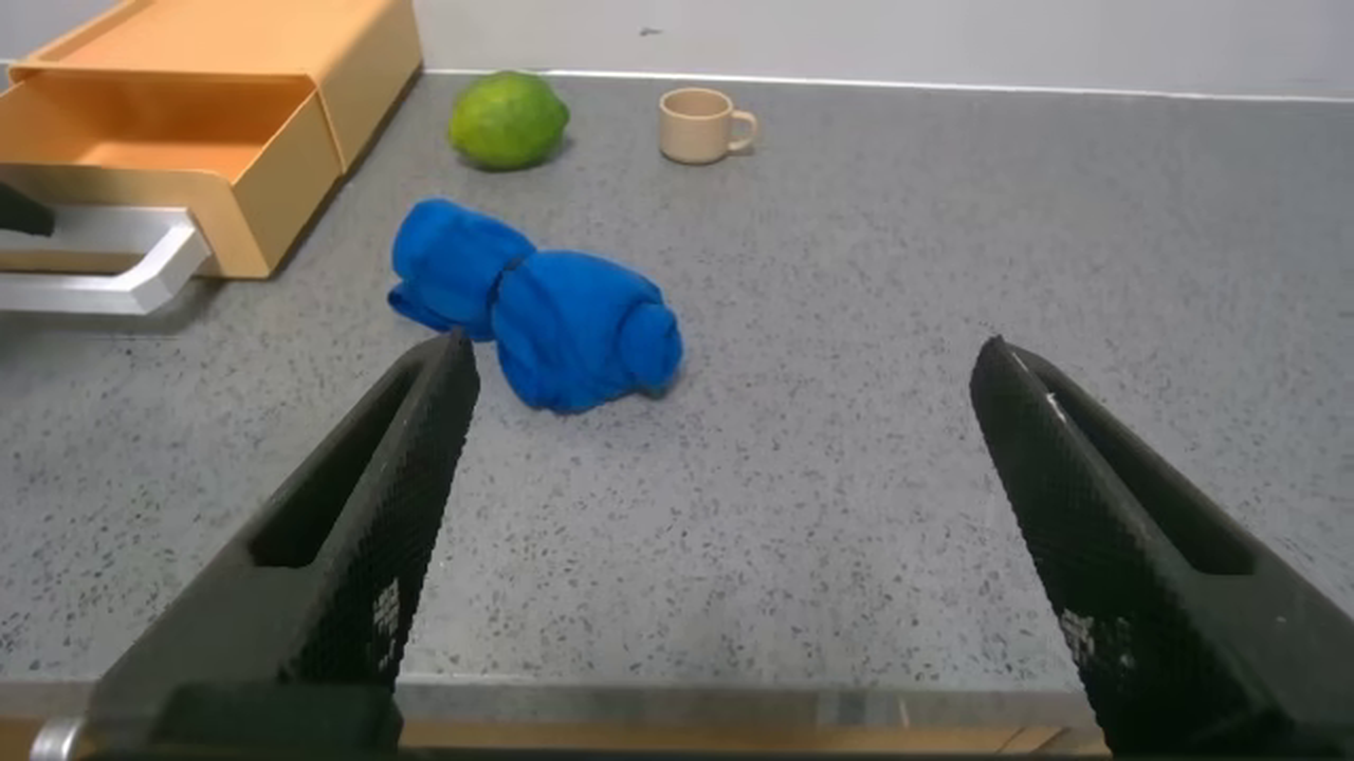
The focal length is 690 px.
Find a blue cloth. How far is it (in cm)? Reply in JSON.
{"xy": [576, 316], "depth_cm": 32.1}
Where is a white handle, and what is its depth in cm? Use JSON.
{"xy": [96, 229], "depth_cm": 37.6}
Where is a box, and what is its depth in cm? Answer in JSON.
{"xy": [204, 104], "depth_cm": 46.7}
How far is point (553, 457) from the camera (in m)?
0.319
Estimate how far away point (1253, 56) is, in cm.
61.5
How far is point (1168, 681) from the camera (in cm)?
7.3
